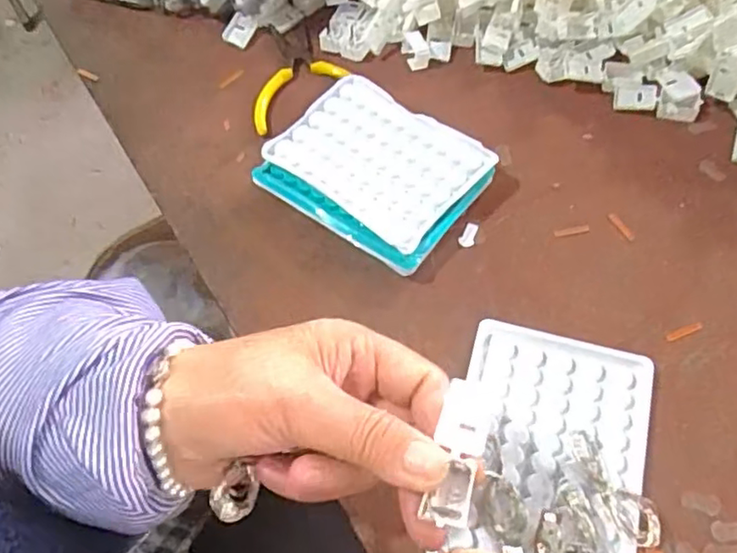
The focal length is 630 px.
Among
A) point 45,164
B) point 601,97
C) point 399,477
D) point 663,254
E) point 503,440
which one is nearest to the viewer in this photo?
point 399,477

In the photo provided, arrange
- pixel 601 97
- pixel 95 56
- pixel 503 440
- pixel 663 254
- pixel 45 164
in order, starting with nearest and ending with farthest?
pixel 503 440, pixel 663 254, pixel 601 97, pixel 95 56, pixel 45 164

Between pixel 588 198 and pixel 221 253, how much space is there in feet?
0.79

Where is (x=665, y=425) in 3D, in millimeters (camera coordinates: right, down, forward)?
(155, 78, 329)

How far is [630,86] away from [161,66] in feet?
1.17

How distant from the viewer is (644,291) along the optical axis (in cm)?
37.3

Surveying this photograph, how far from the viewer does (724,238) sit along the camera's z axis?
390mm

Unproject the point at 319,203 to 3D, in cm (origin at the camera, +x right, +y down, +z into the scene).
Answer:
(-3.1, -4.6, 40.0)

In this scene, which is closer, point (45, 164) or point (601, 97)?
point (601, 97)

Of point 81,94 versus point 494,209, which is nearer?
point 494,209

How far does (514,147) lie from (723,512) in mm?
254

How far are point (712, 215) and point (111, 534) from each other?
1.262ft

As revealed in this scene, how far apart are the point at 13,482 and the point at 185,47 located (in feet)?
1.22

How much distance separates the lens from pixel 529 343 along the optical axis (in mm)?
356

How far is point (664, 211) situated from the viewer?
0.40m

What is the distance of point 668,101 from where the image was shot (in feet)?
1.45

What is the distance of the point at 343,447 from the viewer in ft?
0.79

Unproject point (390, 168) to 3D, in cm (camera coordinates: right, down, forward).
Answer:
(1.4, -6.9, 40.4)

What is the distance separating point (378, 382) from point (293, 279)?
137 mm

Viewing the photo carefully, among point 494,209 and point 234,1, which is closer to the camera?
point 494,209

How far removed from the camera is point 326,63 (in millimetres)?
484

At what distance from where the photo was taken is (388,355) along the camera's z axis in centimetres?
27.2

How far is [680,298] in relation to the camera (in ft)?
1.21
